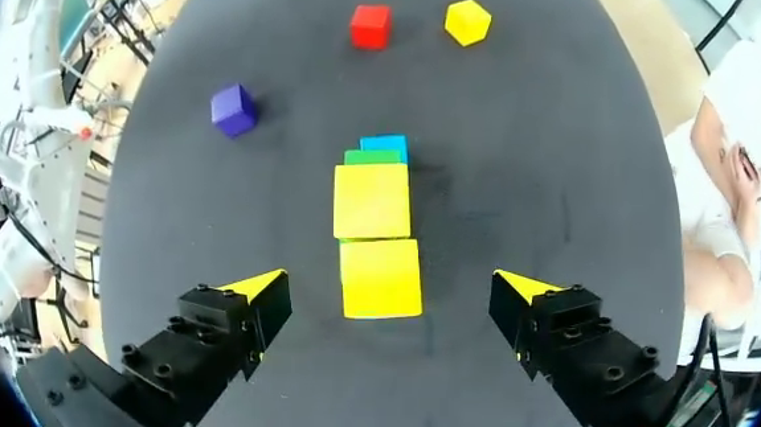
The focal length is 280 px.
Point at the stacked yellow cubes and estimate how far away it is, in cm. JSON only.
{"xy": [372, 198], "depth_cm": 11.0}
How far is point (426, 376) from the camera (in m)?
0.161
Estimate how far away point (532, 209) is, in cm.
19.8
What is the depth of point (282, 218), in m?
0.196
